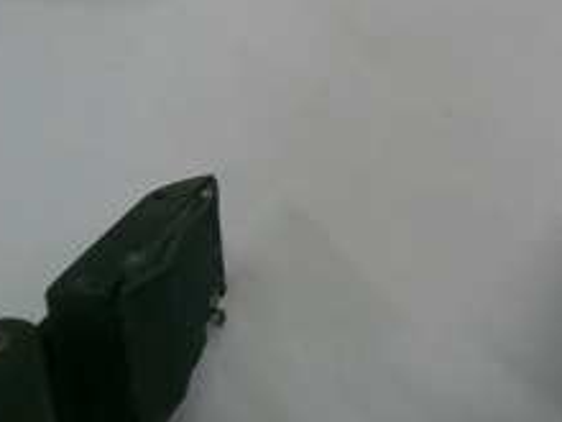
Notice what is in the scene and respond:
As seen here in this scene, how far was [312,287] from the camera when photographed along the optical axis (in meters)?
0.111

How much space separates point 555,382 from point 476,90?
0.066m

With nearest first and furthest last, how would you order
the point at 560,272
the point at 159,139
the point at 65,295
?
the point at 65,295 → the point at 560,272 → the point at 159,139

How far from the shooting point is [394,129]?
0.404ft

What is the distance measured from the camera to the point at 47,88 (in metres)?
0.139

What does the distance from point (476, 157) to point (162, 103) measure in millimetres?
73

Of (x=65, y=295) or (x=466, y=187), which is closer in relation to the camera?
(x=65, y=295)

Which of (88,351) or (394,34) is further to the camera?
(394,34)

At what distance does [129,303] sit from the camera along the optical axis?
2.54 inches

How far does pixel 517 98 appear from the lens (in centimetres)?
12.2

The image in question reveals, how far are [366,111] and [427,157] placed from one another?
18 mm

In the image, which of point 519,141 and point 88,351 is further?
point 519,141

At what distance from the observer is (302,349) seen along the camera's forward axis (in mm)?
106

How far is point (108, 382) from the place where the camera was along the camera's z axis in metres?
0.066

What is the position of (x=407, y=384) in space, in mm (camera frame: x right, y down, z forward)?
(23, 32, 101)

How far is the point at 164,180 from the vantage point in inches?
4.93

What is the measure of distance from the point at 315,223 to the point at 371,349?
0.091 ft

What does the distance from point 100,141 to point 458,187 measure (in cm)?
7.9

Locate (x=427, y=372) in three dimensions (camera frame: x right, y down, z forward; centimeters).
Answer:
(2.7, 3.0, 10.2)

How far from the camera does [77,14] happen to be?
14.8cm

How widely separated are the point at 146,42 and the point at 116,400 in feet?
0.325

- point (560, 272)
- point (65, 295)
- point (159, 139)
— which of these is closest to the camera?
point (65, 295)

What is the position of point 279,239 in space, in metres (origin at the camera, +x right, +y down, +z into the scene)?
(0.000, 0.006, 0.116)
